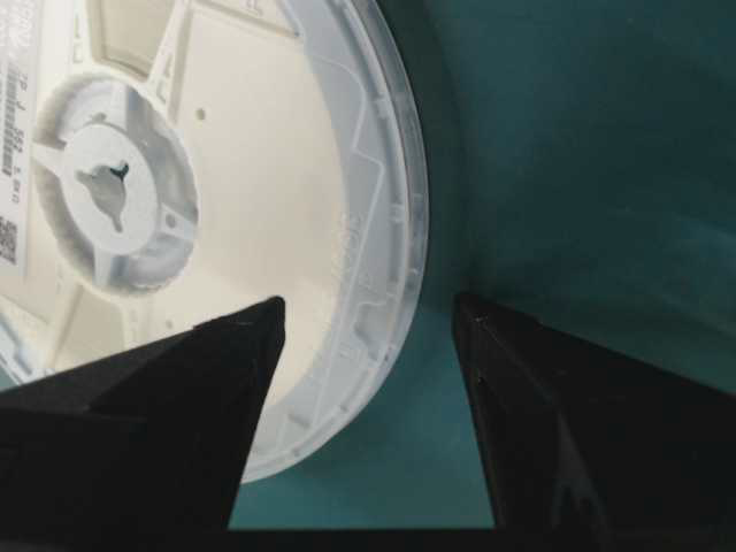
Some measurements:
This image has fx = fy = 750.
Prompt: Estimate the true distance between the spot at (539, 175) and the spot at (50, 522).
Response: ~0.108 m

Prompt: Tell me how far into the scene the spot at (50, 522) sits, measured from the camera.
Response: It's roughly 0.080 m from the lens.

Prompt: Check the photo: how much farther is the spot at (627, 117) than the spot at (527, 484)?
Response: The gap is 0.023 m.

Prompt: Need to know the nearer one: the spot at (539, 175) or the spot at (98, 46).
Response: Should be the spot at (539, 175).

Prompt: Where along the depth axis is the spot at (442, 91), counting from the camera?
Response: Approximately 0.153 m.

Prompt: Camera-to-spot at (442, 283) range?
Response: I'd estimate 0.167 m.

